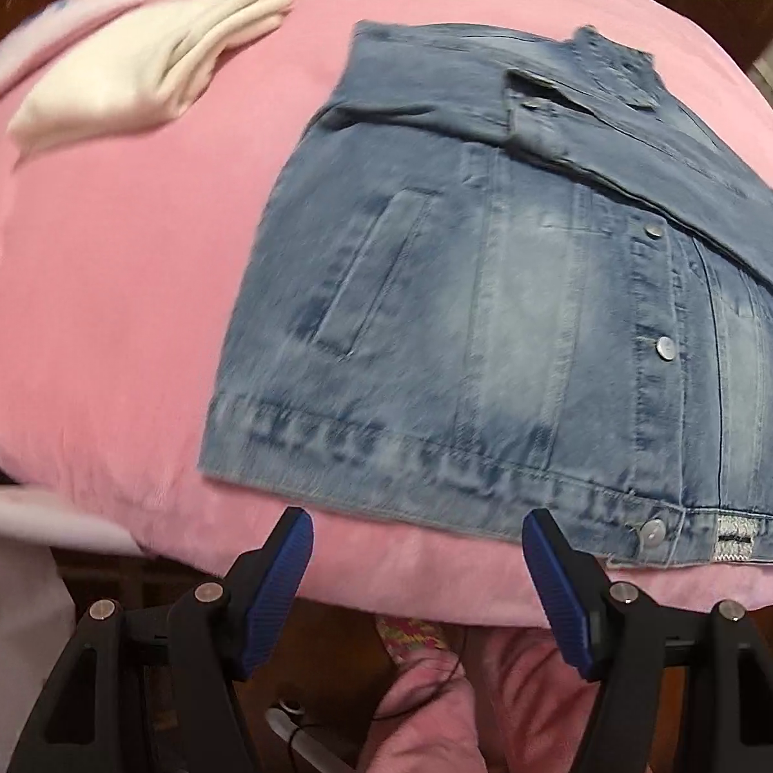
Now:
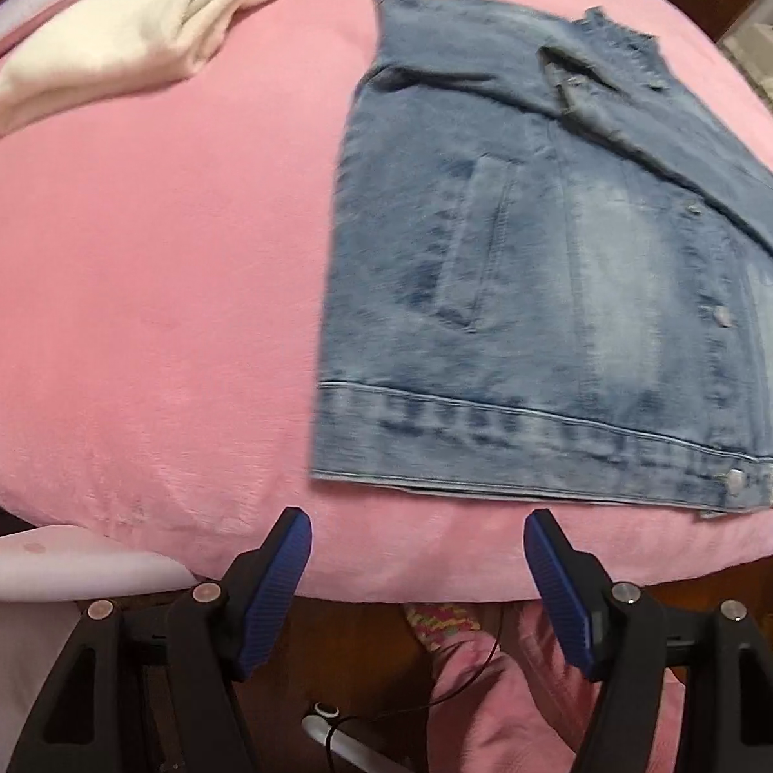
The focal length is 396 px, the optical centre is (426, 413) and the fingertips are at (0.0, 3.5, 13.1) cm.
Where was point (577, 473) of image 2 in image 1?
[437, 501]
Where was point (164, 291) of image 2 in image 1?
[120, 313]
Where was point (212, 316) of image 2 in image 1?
[149, 337]
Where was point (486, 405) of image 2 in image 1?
[347, 426]
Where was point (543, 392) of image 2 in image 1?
[409, 419]
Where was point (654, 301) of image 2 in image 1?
[567, 332]
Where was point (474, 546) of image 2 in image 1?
[340, 554]
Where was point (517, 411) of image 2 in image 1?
[377, 434]
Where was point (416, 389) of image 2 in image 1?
[287, 407]
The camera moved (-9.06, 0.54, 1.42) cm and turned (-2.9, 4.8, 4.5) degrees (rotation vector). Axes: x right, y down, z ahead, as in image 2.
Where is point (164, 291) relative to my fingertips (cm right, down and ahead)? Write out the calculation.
Same point in image 1: (120, 313)
Lens distortion: too large to triangulate
Depth: about 17.9 cm
Right of the camera: about -14.7 cm
Down from the camera: about -6.9 cm
From the fingertips = (right, down, depth) - fingertips = (-14.7, -6.9, 17.9) - (0.0, 3.5, 13.1) = (-14.7, -10.4, 4.8) cm
Between the fingers? no
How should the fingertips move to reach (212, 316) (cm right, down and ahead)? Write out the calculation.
Same point in image 1: (149, 337)
Lens distortion: too large to triangulate
Depth: about 18.3 cm
Right of the camera: about -11.4 cm
Down from the camera: about -5.1 cm
From the fingertips = (right, down, depth) - fingertips = (-11.4, -5.1, 18.3) - (0.0, 3.5, 13.1) = (-11.4, -8.6, 5.2) cm
Between the fingers? no
